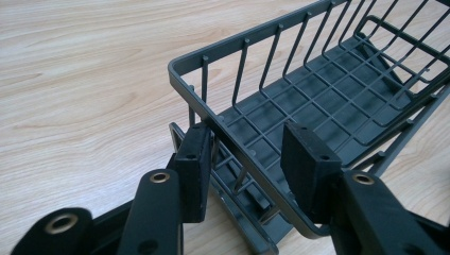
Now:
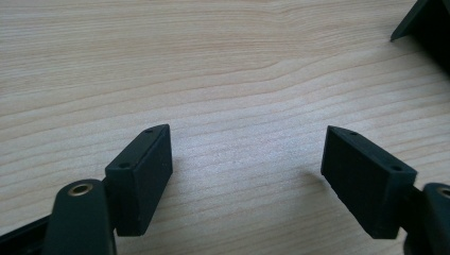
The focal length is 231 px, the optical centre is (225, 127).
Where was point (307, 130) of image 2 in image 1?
out of view
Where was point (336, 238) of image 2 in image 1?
out of view
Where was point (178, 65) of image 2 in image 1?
out of view
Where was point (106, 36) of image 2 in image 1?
out of view
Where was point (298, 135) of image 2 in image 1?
out of view
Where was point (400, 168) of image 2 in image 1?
on the gripper
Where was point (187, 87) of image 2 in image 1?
out of view
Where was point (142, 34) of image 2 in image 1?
out of view
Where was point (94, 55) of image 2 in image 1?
out of view
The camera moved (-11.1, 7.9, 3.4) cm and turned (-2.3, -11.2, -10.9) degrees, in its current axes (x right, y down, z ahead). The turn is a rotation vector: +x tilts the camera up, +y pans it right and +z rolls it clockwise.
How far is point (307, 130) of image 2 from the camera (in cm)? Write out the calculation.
In image 1: out of view, so can't triangulate
Depth by eye ~ 12.4 cm
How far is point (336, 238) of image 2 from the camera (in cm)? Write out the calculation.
In image 1: out of view, so can't triangulate
Depth by eye ~ 9.9 cm
